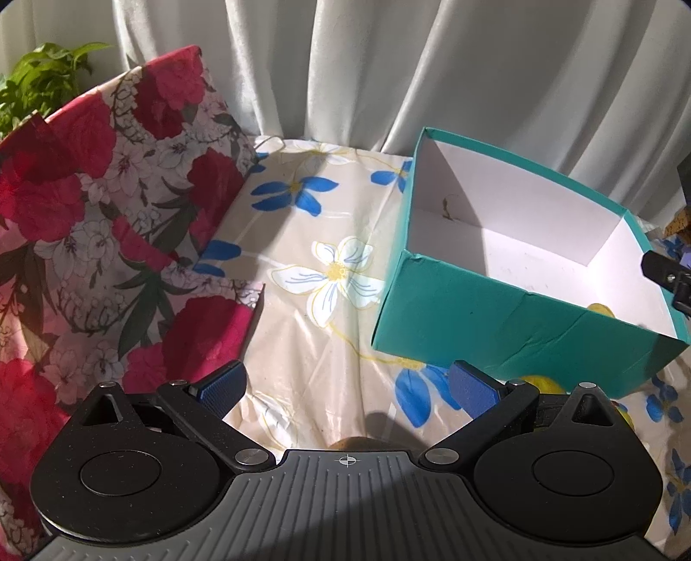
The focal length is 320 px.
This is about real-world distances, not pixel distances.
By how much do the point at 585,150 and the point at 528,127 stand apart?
13.1 cm

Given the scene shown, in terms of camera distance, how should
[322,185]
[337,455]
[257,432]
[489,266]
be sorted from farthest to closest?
[322,185]
[489,266]
[257,432]
[337,455]

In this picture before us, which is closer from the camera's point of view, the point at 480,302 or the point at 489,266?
the point at 480,302

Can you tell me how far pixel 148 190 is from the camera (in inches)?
9.94

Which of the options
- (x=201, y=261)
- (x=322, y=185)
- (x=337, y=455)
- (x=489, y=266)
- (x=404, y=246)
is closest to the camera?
(x=337, y=455)

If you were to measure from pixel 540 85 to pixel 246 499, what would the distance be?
0.561m

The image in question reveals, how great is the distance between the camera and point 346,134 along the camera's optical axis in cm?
45.0

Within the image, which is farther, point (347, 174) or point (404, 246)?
point (347, 174)

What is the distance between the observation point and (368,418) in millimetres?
222

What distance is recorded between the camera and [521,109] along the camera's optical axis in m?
0.398

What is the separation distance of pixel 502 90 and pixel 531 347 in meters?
0.388

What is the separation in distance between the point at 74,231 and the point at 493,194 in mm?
417

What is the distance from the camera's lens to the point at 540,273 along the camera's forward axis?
341 millimetres

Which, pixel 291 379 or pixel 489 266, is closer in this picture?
pixel 291 379

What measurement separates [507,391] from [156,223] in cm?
30.2

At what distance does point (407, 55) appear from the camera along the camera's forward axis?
346 mm

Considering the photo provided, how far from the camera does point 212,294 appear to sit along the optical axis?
0.274 meters

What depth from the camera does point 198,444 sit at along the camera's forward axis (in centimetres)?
6.6

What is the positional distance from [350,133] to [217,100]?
20.6 cm

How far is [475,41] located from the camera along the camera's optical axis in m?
0.312

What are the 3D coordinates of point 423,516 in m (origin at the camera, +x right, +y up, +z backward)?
(0.013, -0.039, -0.044)

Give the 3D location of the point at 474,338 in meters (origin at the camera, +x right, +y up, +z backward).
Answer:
(0.090, -0.038, -0.212)

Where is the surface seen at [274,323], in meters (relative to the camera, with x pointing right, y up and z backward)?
(-0.059, -0.032, -0.264)
